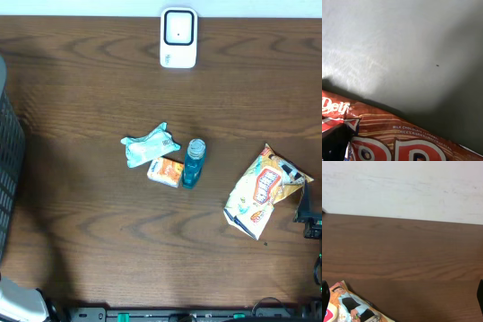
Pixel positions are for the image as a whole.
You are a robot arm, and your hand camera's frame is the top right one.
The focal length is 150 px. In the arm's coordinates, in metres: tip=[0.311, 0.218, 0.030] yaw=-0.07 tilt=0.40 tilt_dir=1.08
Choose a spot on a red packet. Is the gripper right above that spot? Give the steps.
Red packet: at (384, 138)
Going straight down, the gripper lands at: (415, 131)
Error right in the picture ≈ -0.020 m
Error up in the picture ≈ -0.003 m
Picture right, in the arm's axes = (cos(yaw), sin(yaw)) = (cos(-0.07), sin(-0.07)) = (0.998, -0.070)
Picture up, in the arm's axes = (-sin(yaw), cos(yaw)) = (0.070, 0.998)
Move = error right × picture right + error up × picture up = -0.020 × (0.998, -0.070) + (-0.003) × (0.070, 0.998) = (-0.020, -0.002) m
Target = tip + move = (0.311, 0.218) + (-0.020, -0.002) = (0.291, 0.216) m
Distance to move = √((-0.020)² + (-0.002)²) = 0.02010 m
Lined up (within 0.02 m)? 0.02010 ≥ 0.02, so no
